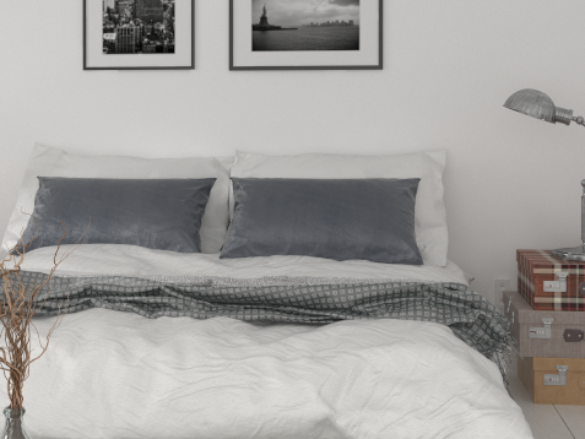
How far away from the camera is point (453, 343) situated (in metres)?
3.03

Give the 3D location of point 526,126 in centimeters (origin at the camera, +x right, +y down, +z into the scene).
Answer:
(107, -43, 504)

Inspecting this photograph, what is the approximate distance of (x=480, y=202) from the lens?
5087 millimetres

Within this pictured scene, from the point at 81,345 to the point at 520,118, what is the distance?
274 centimetres

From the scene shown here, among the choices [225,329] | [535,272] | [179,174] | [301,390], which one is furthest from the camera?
[179,174]

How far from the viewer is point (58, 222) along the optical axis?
4.55m

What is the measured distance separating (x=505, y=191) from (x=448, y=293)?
6.37 ft

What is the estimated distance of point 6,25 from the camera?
5174 mm

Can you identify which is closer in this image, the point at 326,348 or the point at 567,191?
the point at 326,348

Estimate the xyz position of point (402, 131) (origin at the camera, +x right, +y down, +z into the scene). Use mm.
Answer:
(511, -409, 5083)

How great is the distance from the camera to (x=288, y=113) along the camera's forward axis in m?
5.12

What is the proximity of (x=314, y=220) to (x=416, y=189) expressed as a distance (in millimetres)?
517

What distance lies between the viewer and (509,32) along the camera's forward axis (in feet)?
16.4

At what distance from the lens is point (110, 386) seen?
9.48 feet

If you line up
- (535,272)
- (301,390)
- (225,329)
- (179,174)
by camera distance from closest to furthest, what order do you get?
(301,390), (225,329), (535,272), (179,174)

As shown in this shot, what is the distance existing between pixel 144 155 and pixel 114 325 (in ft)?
7.10

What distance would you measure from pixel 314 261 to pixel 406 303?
1.23 m

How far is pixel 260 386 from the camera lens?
9.35ft

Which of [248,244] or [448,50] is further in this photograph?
[448,50]

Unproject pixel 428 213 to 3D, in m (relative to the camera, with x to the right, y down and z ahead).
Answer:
(0.58, -0.03, 4.75)

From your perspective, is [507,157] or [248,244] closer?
[248,244]

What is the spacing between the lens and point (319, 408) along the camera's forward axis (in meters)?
2.79

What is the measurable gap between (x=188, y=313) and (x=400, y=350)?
0.69m
